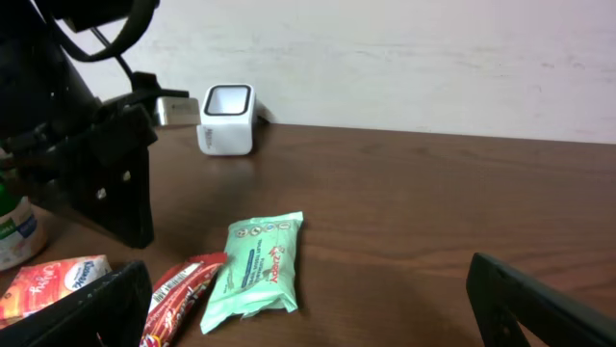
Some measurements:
The gripper stays where it is. In which sideways direction in the picture should the green-lidded jar located at 22,232 be moved to line up with it?
(A) right
(B) left
A
Does the orange packet located at 48,280 need to be pushed right or left to be horizontally centred in the photo?
(A) left
(B) right
B
After a forward step of 3 inches, would the gripper's fingertips sit short of the orange packet located at 48,280?
(A) No
(B) Yes
B
